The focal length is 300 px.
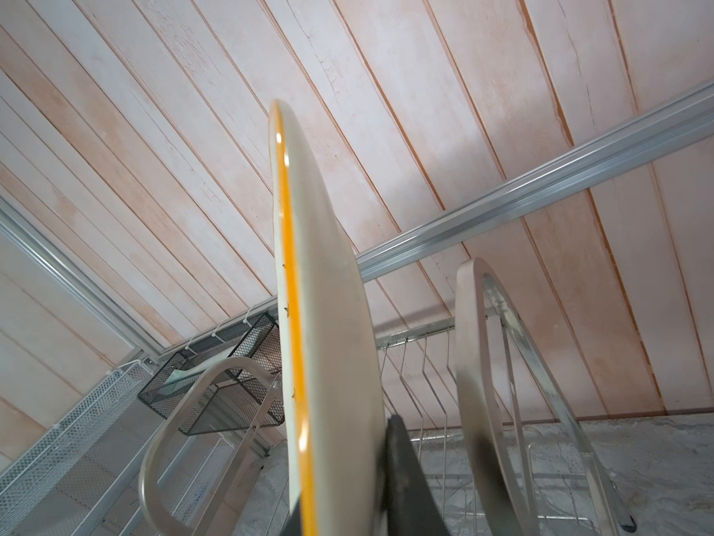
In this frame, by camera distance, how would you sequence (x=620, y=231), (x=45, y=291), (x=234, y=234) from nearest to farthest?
(x=620, y=231)
(x=234, y=234)
(x=45, y=291)

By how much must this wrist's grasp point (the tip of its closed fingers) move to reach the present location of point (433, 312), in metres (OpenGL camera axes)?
(0.119, -0.017, -0.383)

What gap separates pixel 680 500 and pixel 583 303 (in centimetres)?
22.4

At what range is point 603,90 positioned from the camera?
0.272m

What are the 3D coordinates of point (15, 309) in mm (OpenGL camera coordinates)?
(-682, -78, -617)

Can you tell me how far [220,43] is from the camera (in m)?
0.360

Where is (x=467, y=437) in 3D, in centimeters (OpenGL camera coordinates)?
(4.7, -6.7, -12.7)

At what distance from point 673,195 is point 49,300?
1054 mm

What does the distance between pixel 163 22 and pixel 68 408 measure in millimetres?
699

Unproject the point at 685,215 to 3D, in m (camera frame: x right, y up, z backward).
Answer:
(0.347, 0.052, -0.305)

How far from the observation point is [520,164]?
327 millimetres

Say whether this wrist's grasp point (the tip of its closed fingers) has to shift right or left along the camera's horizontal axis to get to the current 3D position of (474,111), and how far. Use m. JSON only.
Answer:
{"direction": "right", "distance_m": 0.123}

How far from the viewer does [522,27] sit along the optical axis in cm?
26.6

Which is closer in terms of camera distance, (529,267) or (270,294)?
(529,267)

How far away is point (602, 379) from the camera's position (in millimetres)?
423

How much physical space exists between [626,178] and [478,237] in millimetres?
157

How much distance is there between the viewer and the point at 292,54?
13.40 inches

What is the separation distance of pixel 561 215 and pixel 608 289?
0.114 metres

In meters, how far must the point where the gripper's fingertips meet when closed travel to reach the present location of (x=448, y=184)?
0.325

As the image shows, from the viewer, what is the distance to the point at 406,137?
34.9cm

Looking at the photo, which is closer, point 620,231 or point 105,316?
point 620,231

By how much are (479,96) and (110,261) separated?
770 mm

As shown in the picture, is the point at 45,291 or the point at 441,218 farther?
the point at 45,291

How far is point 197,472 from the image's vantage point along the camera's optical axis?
2.274ft

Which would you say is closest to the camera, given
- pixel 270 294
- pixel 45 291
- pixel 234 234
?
pixel 234 234

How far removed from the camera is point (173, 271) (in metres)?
0.619

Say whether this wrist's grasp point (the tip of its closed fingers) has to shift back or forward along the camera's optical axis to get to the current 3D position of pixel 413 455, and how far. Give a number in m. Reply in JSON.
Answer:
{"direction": "back", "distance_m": 0.020}
